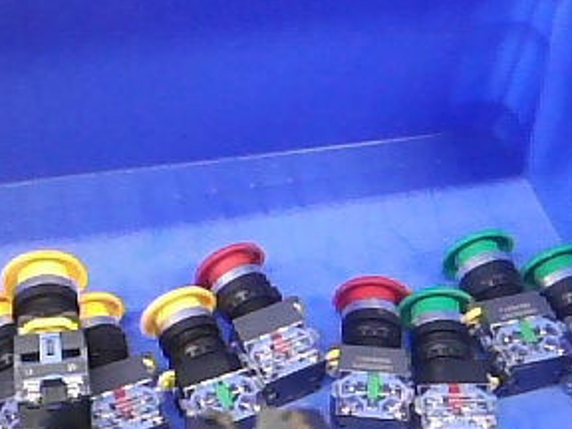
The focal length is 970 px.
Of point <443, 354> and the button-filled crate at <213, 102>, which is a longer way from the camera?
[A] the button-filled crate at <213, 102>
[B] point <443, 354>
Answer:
A
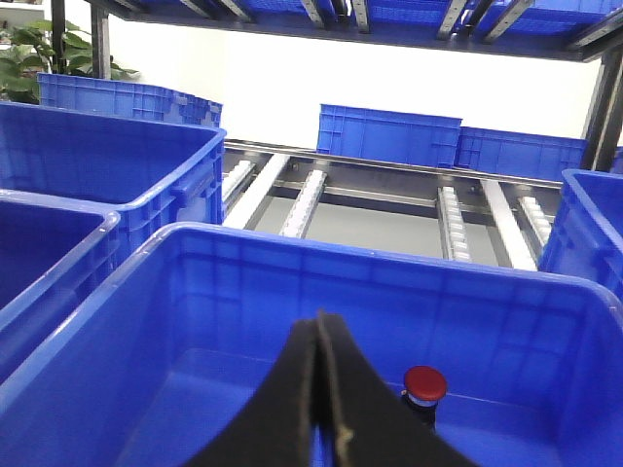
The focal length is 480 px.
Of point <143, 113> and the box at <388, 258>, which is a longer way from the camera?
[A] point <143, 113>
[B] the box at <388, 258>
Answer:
A
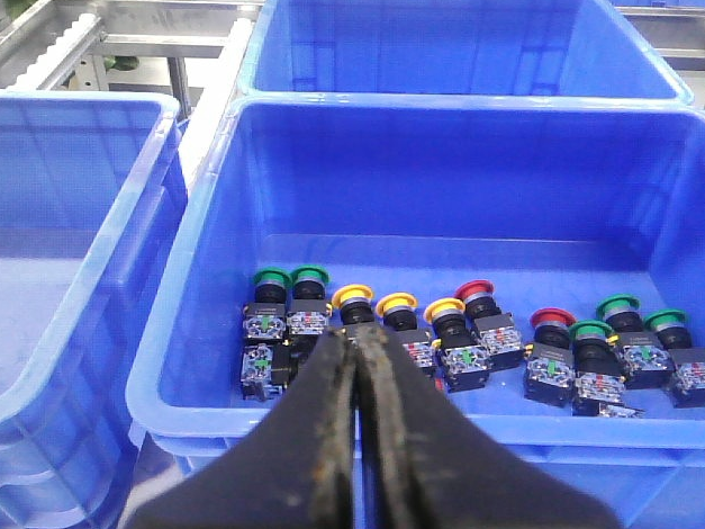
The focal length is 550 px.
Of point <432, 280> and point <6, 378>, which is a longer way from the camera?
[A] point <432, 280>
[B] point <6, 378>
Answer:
A
